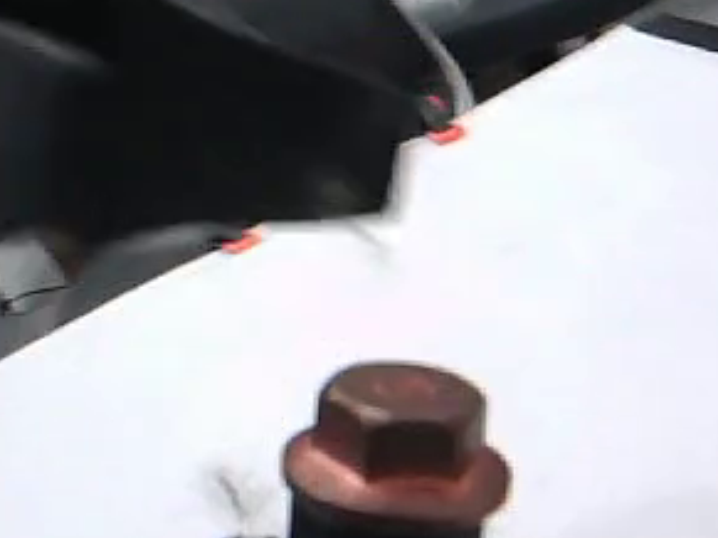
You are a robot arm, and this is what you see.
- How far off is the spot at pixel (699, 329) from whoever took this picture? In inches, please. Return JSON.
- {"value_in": 18.8}
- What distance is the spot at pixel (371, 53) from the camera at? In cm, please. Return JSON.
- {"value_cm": 121.6}
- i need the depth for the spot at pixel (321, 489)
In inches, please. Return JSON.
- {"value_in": 4.3}
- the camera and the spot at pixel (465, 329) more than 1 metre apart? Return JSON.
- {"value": false}
